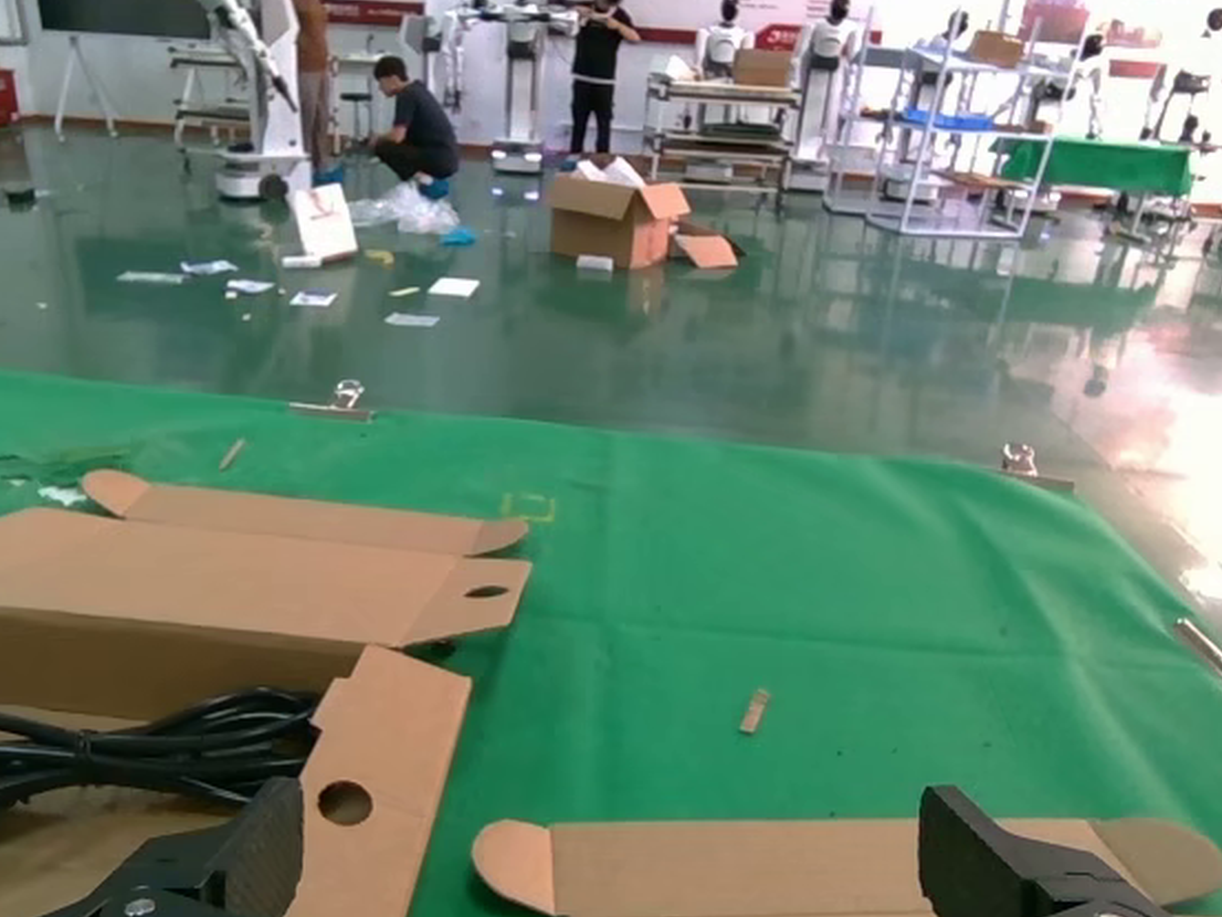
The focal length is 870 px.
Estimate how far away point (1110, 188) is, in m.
4.579
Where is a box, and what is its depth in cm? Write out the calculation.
Position in the image: (611, 219)
Edge pixels: (553, 218), (667, 228)
Apparent size = sqrt((667 - 553)^2 + (228 - 218)^2) = 114 px
Real size: about 56.0 cm
Distance from the camera = focal length * real size / apparent size = 870 * 56.0 / 114 = 427.4 cm
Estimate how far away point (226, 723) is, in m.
0.374
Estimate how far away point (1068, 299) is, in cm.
403.6
